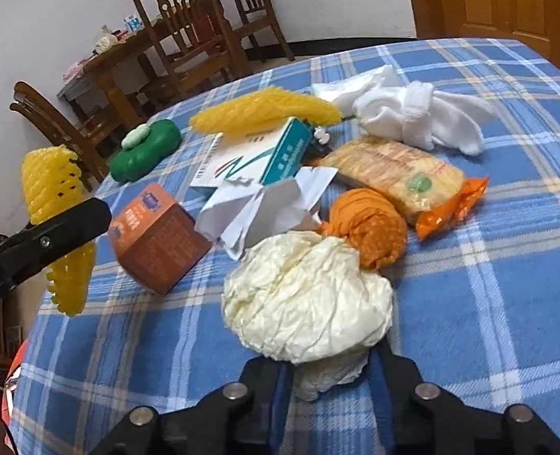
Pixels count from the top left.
Compute the depth of the point at (142, 70) in camera coordinates. Answer in centimetres.
Answer: 225.9
Estimate the depth separation of the point at (503, 81) relative to the point at (525, 145). Answer in centimetres.
Answer: 5.7
Next, the distance between the point at (395, 220) and the point at (385, 1). Answer in centimetres.
Answer: 192.2
How far is the point at (488, 337) from me, looking through this camera (centimetres)?
Answer: 10.1
Tell me the distance from the viewpoint to the point at (385, 1). Answer in centimetres.
Answer: 141.8
